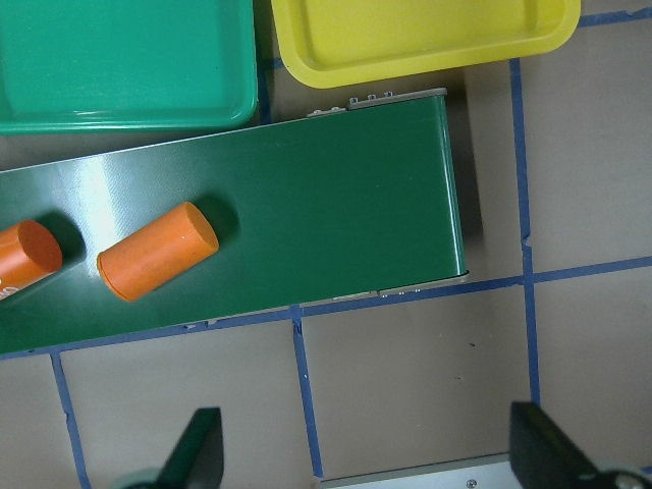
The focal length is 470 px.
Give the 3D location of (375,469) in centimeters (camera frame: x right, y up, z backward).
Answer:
(5.1, -24.1, -50.8)

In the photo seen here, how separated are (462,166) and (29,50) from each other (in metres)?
0.413

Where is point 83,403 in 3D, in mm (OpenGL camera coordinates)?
(-251, -163, -484)

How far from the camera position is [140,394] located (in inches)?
19.07

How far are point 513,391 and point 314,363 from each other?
0.213 meters

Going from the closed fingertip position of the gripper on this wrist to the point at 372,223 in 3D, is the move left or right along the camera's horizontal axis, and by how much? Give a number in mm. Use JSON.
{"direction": "right", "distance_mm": 25}

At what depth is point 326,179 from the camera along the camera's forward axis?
15.16 inches

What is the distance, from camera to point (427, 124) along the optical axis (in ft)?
1.251

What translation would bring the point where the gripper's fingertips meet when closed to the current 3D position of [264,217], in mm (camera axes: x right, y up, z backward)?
(-64, 80, -229)

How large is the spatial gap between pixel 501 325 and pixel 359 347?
0.148 meters

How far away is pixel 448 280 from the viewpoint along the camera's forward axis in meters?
0.401

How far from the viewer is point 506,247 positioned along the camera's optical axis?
0.472 m

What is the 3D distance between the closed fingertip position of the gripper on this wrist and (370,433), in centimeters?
37.0

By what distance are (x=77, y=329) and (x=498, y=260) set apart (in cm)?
39.2

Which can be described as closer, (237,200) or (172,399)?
(237,200)

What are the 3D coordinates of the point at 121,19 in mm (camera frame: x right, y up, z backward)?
(-185, 201, -423)

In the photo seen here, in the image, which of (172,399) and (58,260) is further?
(172,399)

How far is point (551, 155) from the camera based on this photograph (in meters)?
0.458

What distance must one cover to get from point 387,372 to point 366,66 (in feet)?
0.979

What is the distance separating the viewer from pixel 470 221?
1.528 ft

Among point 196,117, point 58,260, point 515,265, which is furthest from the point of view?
point 515,265

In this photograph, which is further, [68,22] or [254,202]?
[68,22]

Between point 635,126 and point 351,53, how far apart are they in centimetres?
28.2

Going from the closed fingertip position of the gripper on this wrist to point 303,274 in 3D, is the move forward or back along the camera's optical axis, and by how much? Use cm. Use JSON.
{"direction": "forward", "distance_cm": 23.5}

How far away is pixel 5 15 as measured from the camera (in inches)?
16.52

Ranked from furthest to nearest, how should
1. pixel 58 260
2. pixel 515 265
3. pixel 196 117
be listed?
pixel 515 265
pixel 196 117
pixel 58 260

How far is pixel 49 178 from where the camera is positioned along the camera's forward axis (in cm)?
38.0
